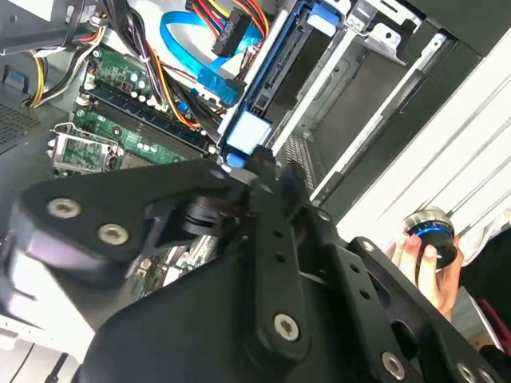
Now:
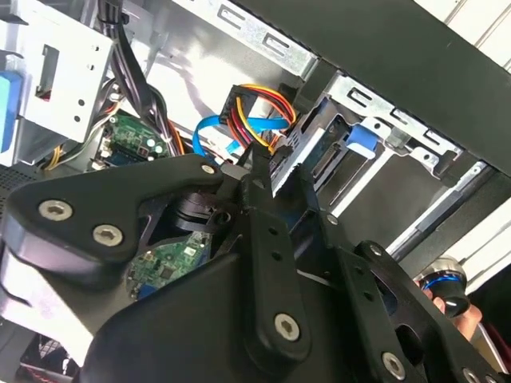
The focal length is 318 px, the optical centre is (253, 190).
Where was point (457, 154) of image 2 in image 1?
[416, 25]
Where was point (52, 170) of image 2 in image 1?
[37, 108]
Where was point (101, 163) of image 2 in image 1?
[85, 98]
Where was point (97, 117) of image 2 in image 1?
[80, 46]
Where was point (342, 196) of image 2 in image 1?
[309, 86]
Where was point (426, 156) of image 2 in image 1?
[388, 35]
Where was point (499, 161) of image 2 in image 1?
[457, 28]
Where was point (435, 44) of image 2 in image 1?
out of view
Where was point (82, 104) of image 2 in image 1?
out of view
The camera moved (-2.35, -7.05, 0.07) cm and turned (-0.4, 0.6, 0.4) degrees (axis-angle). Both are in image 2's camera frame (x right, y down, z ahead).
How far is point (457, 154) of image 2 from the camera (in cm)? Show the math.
Same point in image 1: (416, 25)
Lens distortion: small
Without the rotation = (416, 25) rotated by (0.4, -0.6, -0.4) degrees = (411, 22)
Shift in y = 22 - 154 = -132 px
Pixels from centre = 22 - 190 = -168 px
Depth = (focal length * move down - pixels from centre * move ahead) / shift = (318 * (-7.05) - (-168) * 0.07) / (-132) = (-2241.9 - (-11.76)) / (-132) = -2230.14 / (-132) = 16.9 cm
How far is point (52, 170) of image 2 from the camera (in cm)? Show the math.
Same point in image 1: (37, 108)
Lens distortion: small
Without the rotation = (37, 108) rotated by (0.4, -0.6, -0.4) degrees = (31, 107)
Shift in y = 107 - 170 = -63 px
Pixels from centre = 107 - 190 = -83 px
Depth = (focal length * move down - pixels from centre * move ahead) / shift = (318 * (-7.05) - (-83) * 0.07) / (-63) = (-2241.9 - (-5.81)) / (-63) = -2236.09 / (-63) = 35.5 cm
